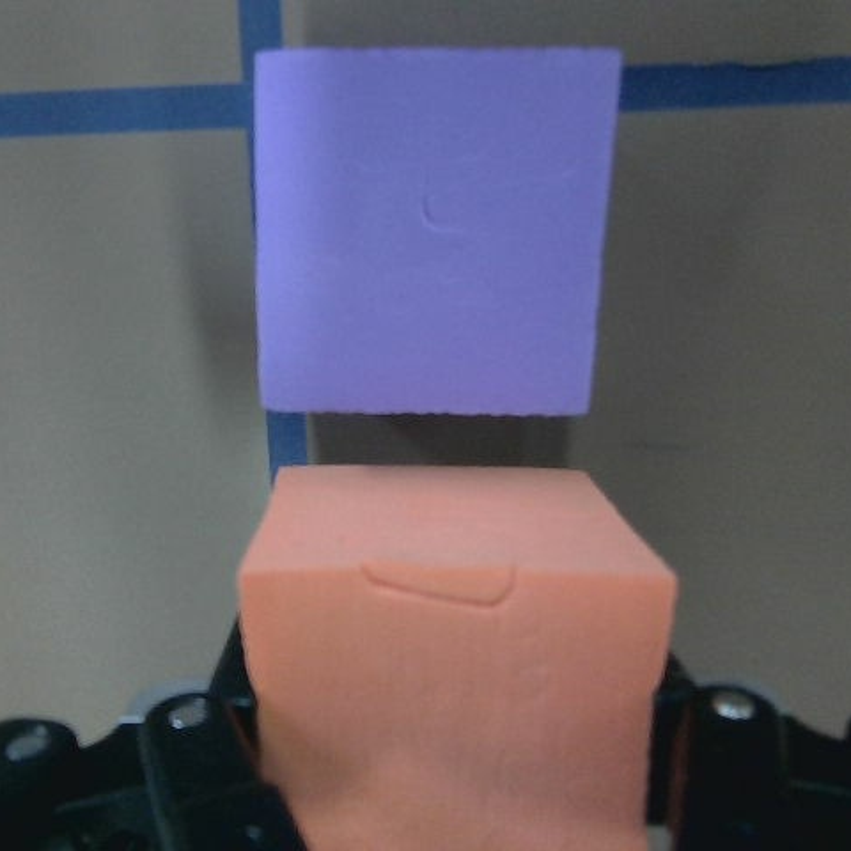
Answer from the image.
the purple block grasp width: 0.06 metres
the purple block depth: 0.14 metres
